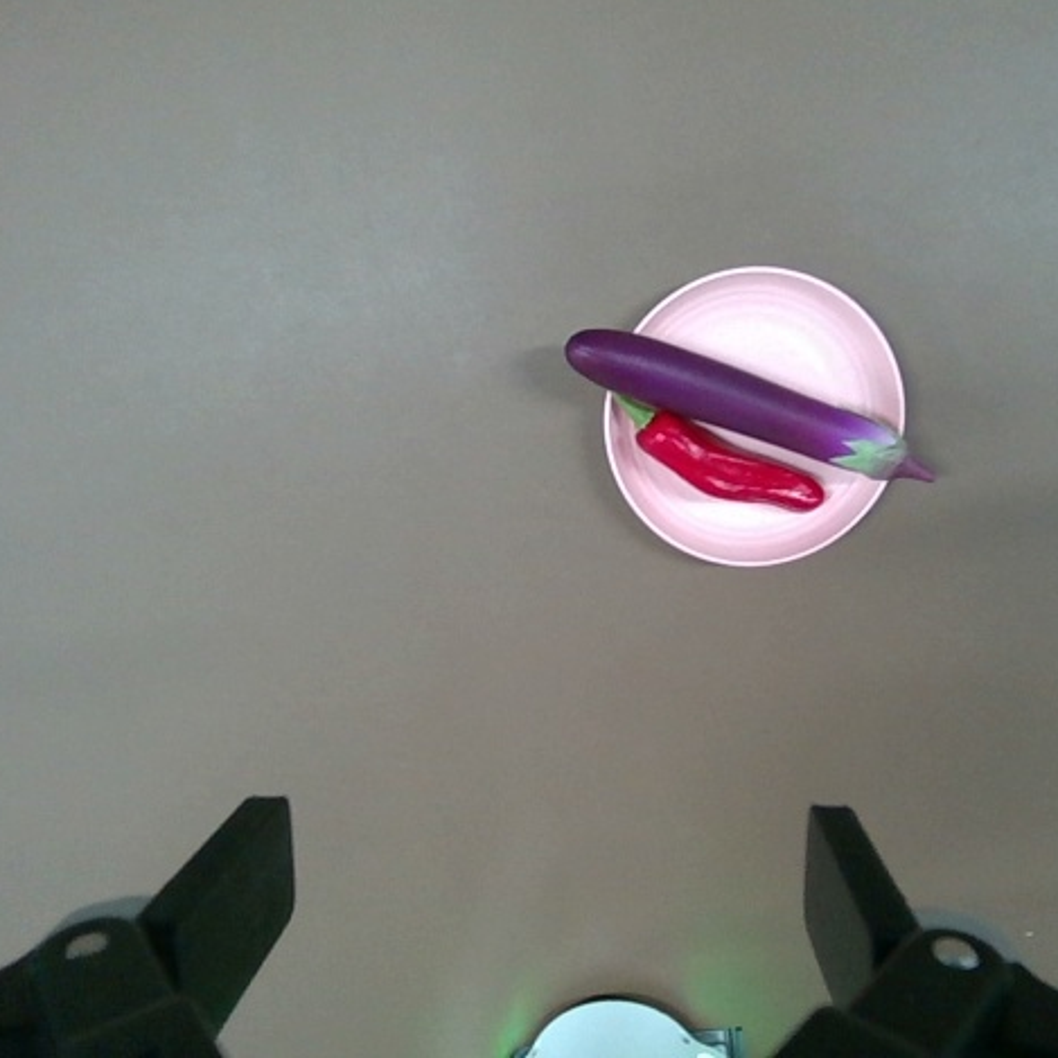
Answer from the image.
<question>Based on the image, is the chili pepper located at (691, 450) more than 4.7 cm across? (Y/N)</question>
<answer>N</answer>
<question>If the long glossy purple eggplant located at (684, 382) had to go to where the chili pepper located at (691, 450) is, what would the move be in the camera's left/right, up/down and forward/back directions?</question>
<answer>right by 0.7 cm; down by 3.9 cm; forward by 2.8 cm</answer>
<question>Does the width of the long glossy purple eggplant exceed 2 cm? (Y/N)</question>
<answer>Y</answer>
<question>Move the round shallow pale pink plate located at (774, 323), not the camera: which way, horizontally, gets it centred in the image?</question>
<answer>left</answer>
